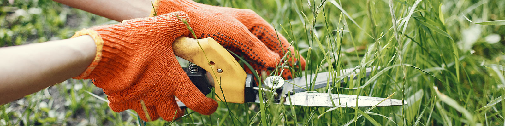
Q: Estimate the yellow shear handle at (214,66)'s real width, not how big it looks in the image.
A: around 3.5 cm
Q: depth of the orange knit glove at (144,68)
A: around 41.4 cm
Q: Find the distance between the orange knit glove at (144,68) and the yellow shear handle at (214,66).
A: around 8.7 cm
